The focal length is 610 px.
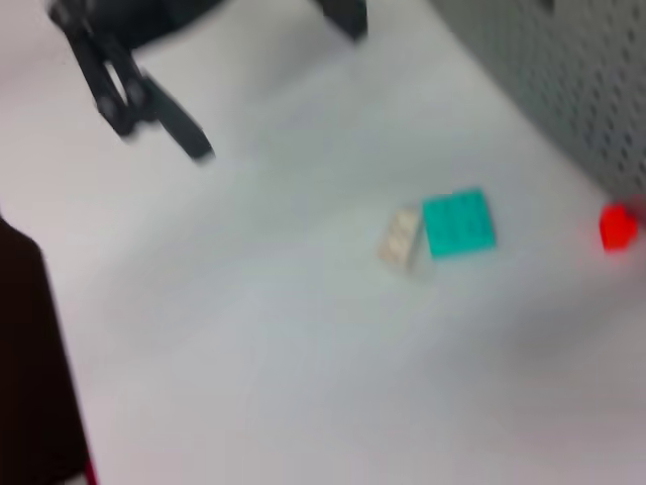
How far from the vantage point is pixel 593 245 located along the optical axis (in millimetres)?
298

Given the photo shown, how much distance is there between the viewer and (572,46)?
0.246 meters

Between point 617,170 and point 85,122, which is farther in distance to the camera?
point 85,122

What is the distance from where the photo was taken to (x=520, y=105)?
0.323 m

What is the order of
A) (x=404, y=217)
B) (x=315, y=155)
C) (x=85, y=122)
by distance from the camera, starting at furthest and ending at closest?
1. (x=85, y=122)
2. (x=315, y=155)
3. (x=404, y=217)

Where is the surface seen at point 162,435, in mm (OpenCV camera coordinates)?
(-85, 97, 312)

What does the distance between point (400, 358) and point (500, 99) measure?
161mm

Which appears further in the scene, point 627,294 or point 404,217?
point 404,217

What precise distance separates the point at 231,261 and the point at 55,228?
13.2 cm

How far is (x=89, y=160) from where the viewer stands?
42.0 centimetres

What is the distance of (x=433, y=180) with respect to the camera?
33.9 cm

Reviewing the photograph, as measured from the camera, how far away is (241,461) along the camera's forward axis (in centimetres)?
29.5

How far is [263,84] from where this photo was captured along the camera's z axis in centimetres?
40.8

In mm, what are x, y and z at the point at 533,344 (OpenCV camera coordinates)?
(94, 46, 284)

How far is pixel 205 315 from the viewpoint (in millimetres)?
338

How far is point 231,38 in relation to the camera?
1.434 feet

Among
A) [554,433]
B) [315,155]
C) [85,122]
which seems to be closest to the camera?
[554,433]

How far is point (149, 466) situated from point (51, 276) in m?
0.143

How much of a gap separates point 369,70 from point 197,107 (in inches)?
4.70

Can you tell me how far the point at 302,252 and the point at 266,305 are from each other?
0.036 meters

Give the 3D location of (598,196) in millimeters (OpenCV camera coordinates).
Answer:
(135, -24, 308)

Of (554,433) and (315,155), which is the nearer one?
(554,433)

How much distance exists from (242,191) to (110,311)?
0.341ft
